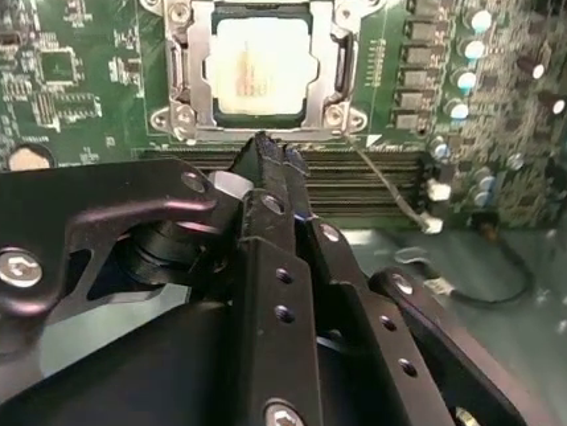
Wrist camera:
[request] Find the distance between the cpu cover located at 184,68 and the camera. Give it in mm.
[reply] 226 mm.
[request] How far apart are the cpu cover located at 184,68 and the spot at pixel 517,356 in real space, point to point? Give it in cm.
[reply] My estimate is 18.5 cm.
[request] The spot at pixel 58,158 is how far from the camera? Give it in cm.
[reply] Depth: 25.2 cm.
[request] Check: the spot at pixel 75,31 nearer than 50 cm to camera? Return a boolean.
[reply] True
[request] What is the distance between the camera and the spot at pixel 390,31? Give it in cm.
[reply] Roughly 23.1 cm.
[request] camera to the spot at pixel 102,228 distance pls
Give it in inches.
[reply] Somewhere near 3.5 in.
